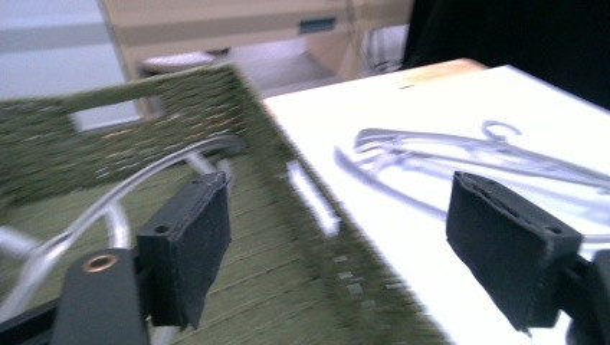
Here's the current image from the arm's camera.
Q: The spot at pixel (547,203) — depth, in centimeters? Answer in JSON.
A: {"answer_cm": 37.6}
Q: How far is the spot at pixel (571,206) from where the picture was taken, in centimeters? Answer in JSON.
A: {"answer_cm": 37.4}
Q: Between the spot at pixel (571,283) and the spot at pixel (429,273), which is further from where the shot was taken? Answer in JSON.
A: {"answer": "spot at pixel (429,273)"}
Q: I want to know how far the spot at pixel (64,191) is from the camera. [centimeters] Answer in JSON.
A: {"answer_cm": 33.1}
